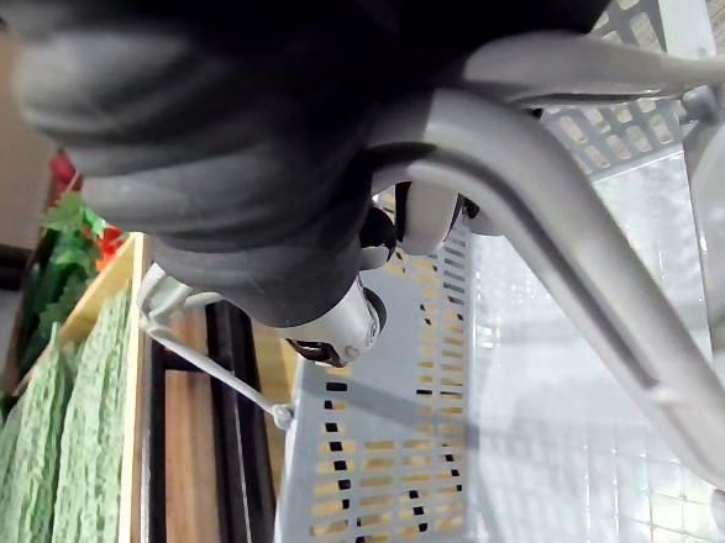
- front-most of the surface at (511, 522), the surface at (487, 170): the surface at (487, 170)
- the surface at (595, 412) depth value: 0.275 metres
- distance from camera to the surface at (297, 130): 0.053 metres
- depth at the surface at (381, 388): 0.293 metres
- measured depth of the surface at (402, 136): 0.065 metres
